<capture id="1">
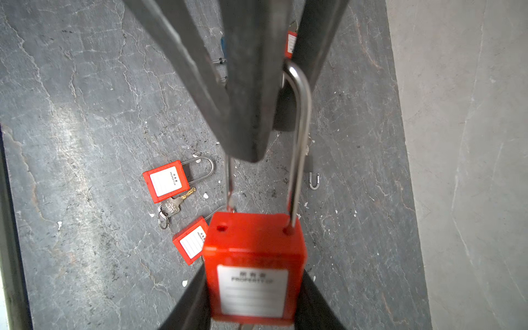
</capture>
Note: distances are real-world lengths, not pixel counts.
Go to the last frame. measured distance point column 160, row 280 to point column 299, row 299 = 9.2 in.
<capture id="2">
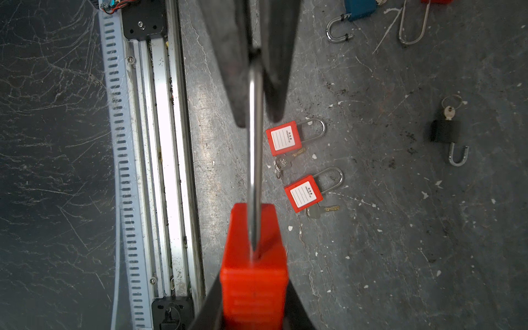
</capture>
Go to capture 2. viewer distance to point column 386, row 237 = 11.1 in.
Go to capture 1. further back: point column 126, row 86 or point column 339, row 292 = Point column 339, row 292.
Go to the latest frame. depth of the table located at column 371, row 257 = 11.2 in.
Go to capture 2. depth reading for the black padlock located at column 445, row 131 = 10.1 in.
